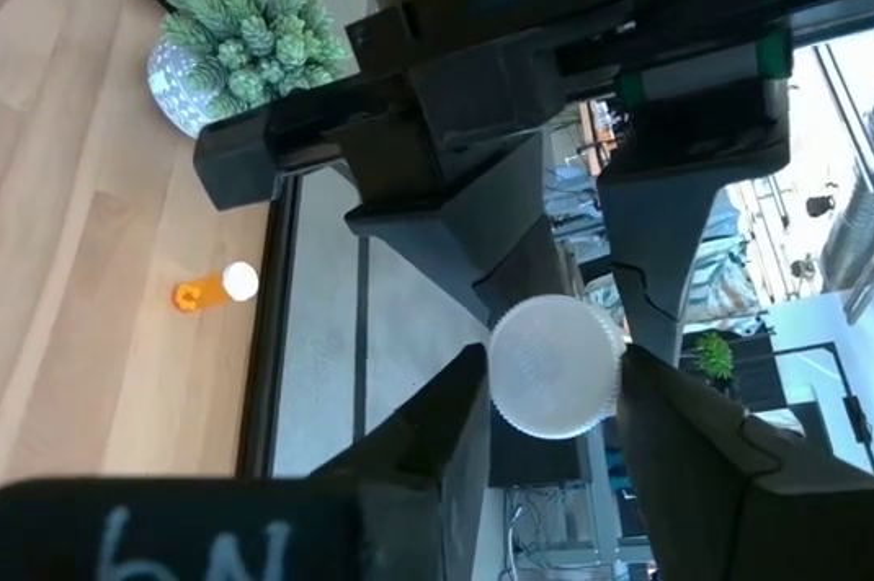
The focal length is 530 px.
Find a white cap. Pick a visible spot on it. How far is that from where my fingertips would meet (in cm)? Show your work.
Where the fingertips would meet: pixel (541, 373), depth: about 10.9 cm
White cap: pixel (556, 343), depth: about 10.5 cm
Forward = object depth - fingertip depth = 10.5 - 10.9 = -0.4 cm
Right of the fingertips: about 0.3 cm
Down from the fingertips: about -0.7 cm
Distance = sqrt(forward^2 + right^2 + down^2) = sqrt((-0.4)^2 + 0.3^2 + (-0.7)^2) = 0.9 cm
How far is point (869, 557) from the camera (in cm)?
4.2
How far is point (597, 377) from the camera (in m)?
0.103
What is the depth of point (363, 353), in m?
1.888
